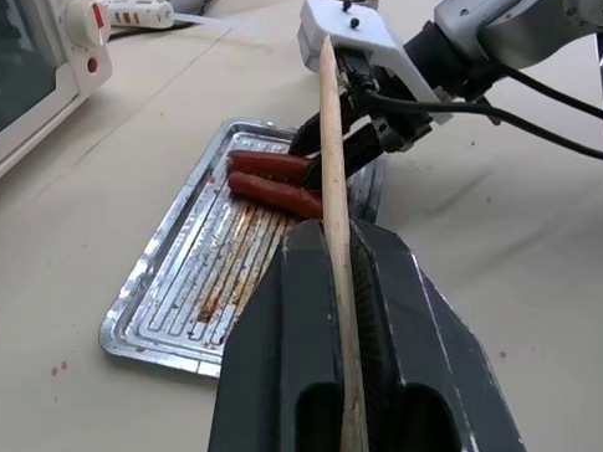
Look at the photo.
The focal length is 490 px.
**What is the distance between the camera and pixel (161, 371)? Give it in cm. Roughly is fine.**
25 cm

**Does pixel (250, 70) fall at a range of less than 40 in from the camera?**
yes

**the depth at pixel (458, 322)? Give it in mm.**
69 mm

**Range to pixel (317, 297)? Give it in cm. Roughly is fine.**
7 cm

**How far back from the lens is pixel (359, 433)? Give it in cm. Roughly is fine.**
7 cm

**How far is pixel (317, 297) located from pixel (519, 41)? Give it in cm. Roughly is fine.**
27 cm

